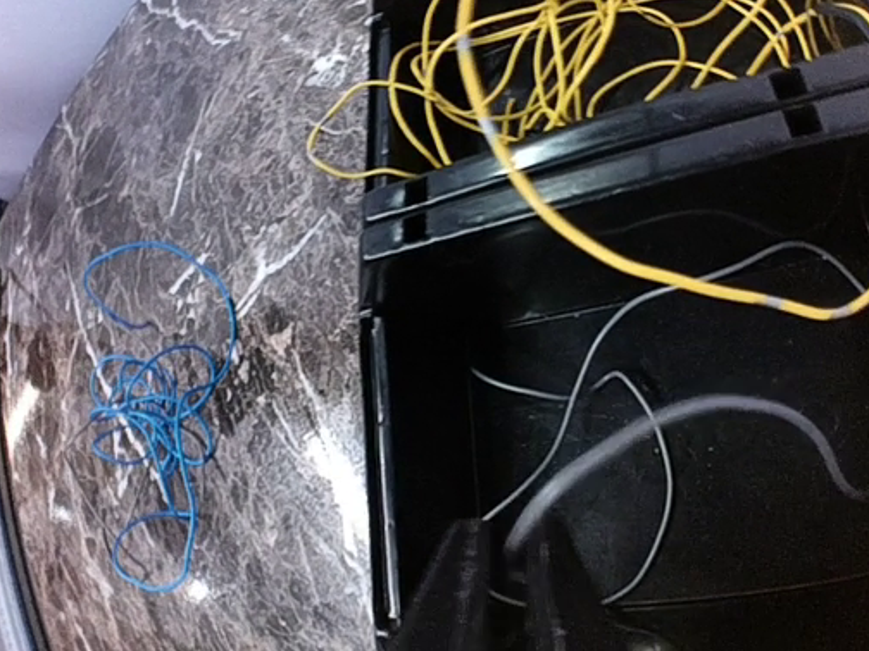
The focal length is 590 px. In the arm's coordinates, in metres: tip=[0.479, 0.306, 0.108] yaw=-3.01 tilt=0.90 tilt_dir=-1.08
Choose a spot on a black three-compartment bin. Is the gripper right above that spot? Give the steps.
Black three-compartment bin: at (697, 179)
Spot straight below the gripper: (624, 506)
Gap right in the image ≈ 0.037 m
Gap up in the image ≈ 0.068 m
Image right, in the arm's axes = (cos(yaw), sin(yaw)) = (cos(-3.01), sin(-3.01)) = (-0.991, -0.131)
Image up, in the arm's axes = (-sin(yaw), cos(yaw)) = (0.131, -0.991)
Move = gap right * image right + gap up * image up = 0.037 * (-0.991, -0.131) + 0.068 * (0.131, -0.991) = (-0.028, -0.072) m
Goal = tip + move = (0.479, 0.306) + (-0.028, -0.072) = (0.451, 0.234) m
Distance to move = sqrt((-0.028)^2 + (-0.072)^2) = 0.077 m
Lined up (within 0.02 m)? 0.077 >= 0.02, so no
